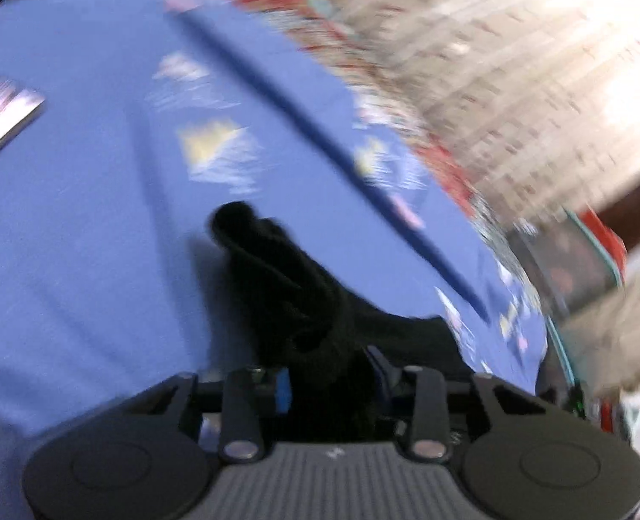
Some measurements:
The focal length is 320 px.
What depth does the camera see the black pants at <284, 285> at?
7.0 inches
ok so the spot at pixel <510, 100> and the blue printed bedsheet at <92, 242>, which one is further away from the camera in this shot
the spot at pixel <510, 100>
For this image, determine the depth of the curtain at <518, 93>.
42.5 inches
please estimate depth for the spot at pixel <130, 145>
8.2 inches
